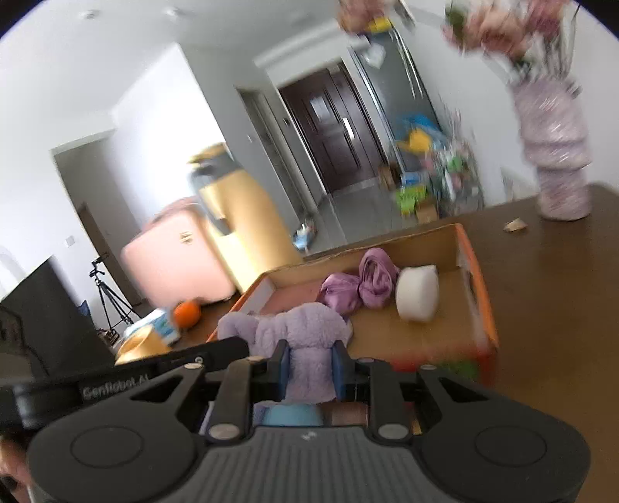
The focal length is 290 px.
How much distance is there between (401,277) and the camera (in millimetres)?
322

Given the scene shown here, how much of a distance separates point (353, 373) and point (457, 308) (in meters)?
0.270

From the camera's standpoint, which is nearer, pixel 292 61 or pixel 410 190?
pixel 410 190

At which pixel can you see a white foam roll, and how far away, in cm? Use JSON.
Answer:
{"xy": [418, 292], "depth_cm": 30.3}

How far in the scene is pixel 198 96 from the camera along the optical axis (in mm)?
2315

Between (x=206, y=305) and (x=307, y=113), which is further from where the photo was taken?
(x=307, y=113)

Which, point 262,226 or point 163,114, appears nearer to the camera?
point 262,226

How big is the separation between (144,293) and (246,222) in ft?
1.389

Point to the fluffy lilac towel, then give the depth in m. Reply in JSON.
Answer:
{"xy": [302, 333], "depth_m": 0.145}

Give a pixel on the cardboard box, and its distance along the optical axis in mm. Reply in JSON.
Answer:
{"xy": [480, 294], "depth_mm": 225}

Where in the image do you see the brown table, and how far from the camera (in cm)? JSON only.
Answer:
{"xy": [549, 329], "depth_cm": 22.0}

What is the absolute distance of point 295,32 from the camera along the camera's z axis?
2.962m

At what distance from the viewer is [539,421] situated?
4.8 centimetres

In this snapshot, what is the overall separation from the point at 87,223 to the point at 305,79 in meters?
4.138

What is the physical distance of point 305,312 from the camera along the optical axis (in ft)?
0.507

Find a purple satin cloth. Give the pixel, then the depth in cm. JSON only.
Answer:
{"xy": [360, 286], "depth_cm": 39.7}

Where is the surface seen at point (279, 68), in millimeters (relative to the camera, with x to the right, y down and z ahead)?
(-509, -3457, 3764)

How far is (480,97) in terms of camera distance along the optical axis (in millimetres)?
1012

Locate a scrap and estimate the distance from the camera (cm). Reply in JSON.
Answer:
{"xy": [515, 225], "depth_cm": 39.3}

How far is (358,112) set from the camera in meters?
3.909

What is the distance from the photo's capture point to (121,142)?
9.066 feet

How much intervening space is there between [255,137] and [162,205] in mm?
1402

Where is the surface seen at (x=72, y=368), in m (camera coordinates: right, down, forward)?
(-0.533, 0.198, 0.456)
